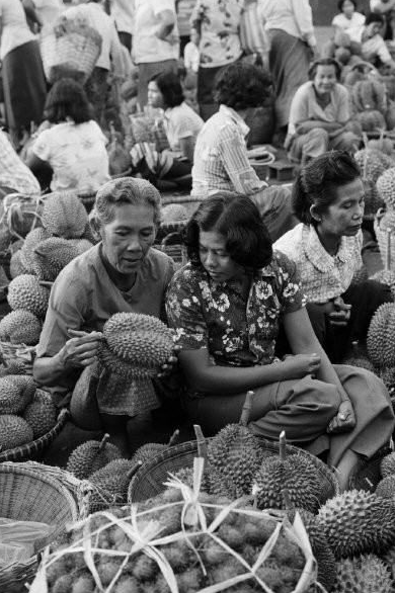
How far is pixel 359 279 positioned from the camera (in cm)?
420

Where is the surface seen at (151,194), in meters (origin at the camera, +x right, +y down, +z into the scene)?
(-0.17, -0.37, 3.11)

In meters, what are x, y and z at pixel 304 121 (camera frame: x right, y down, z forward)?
(0.92, -1.50, 7.23)

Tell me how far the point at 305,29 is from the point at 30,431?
6.42 m

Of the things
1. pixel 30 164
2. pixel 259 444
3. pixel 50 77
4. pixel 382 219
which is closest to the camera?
pixel 259 444

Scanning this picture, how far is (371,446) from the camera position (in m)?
2.94

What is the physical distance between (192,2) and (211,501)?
1119 centimetres

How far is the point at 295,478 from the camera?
7.76 feet

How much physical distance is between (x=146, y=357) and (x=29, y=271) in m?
1.44

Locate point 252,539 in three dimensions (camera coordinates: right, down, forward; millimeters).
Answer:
(117, 515, 1787)

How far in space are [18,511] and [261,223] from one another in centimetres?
128

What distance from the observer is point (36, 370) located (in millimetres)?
3165

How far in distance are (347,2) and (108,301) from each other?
377 inches

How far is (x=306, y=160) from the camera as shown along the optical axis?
22.9 ft

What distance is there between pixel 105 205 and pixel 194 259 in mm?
379

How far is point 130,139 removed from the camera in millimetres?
7353

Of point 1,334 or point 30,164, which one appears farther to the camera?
point 30,164

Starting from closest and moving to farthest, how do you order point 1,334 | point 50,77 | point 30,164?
point 1,334, point 30,164, point 50,77

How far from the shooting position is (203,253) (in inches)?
119

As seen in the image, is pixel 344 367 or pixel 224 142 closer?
pixel 344 367

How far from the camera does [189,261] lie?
3.17 m

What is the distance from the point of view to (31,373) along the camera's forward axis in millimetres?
3677

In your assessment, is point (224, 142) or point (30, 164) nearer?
point (224, 142)
